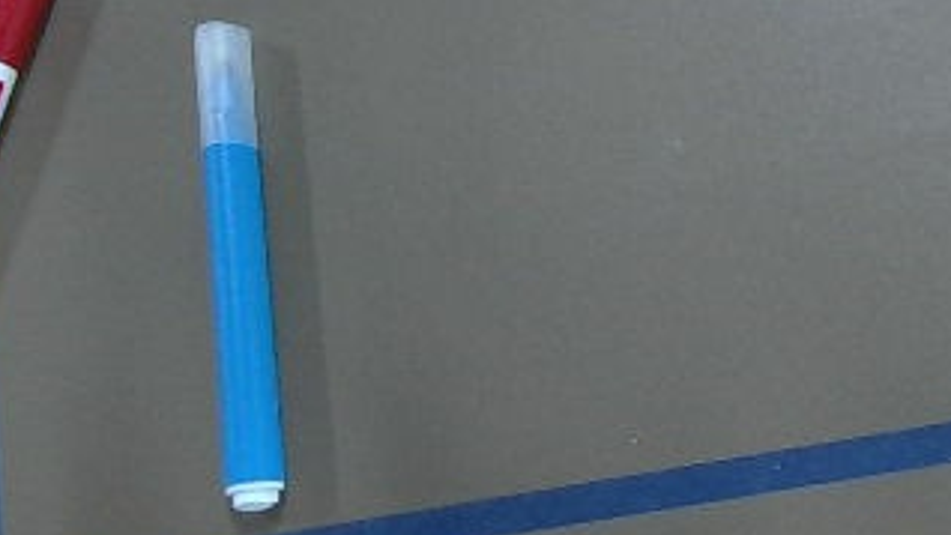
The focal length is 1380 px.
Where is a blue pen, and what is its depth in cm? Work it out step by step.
Pixel: (228, 115)
Opposite edges: (223, 21), (256, 510)
Size in the image = sqrt((256 - 223)^2 + (510 - 21)^2) = 490 px
Physical size: about 13.5 cm
Distance from the camera = focal length * physical size / size in the image = 1380 * 13.5 / 490 = 38.0 cm
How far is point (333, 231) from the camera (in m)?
0.377
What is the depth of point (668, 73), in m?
0.372
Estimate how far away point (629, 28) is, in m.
0.376
